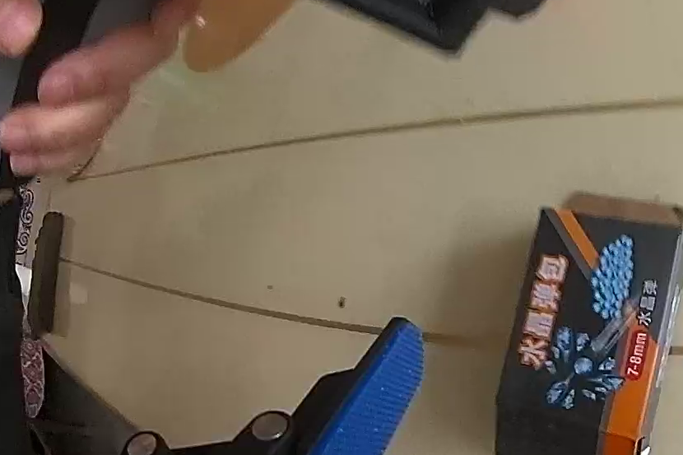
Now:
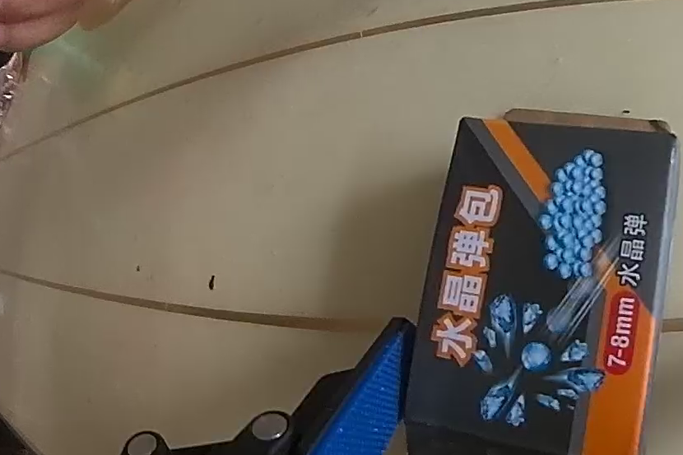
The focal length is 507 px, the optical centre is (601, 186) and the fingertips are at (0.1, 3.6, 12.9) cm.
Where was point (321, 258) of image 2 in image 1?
[434, 290]
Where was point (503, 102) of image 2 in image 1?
[568, 184]
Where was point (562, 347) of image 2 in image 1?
[600, 361]
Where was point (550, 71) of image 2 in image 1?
[603, 164]
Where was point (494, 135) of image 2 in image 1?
[563, 221]
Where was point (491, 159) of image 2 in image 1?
[561, 238]
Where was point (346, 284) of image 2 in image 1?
[454, 311]
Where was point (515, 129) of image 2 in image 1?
[577, 218]
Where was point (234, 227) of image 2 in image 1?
[360, 262]
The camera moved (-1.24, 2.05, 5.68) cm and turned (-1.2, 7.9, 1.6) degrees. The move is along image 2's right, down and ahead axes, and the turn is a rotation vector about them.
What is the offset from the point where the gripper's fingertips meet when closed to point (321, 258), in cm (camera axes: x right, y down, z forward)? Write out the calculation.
In image 1: (434, 290)
Lens distortion: too large to triangulate
Depth ≈ 13.7 cm
Right of the camera ≈ -8.6 cm
Down from the camera ≈ 2.2 cm
Offset = (right, down, depth) − fingertips = (-8.6, 2.2, 13.7) − (0.1, 3.6, 12.9) = (-8.7, -1.4, 0.8) cm
Would the fingertips close on that exact spot? no
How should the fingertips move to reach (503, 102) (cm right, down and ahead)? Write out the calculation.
In image 1: (568, 184)
Lens distortion: small
With the camera's turn undone = (568, 184) rotated by (1.2, -7.9, -1.6) degrees = (496, 175)
Parallax in y = 175 − 102 = 73 px
Pixels from centre = 175 − 186 = -11 px
Depth = (focal length × move down − pixels from centre × move ahead) / parallax = (507 × 2.05 − (-11) × 5.68) / 73 = (1039.35 − (-62.48)) / 73 = 1101.83 / 73 = 15.1 cm
Right of the camera = (x − centre x) × depth / focal length = (503 − 601) × 15.1 / 507 = -2.9 cm
Down from the camera = (y − centre y) × depth / focal length = (102 − 186) × 15.1 / 507 = -2.5 cm
Offset = (right, down, depth) − fingertips = (-2.9, -2.5, 15.1) − (0.1, 3.6, 12.9) = (-3.0, -6.1, 2.2) cm
Would the fingertips close on that exact spot? no
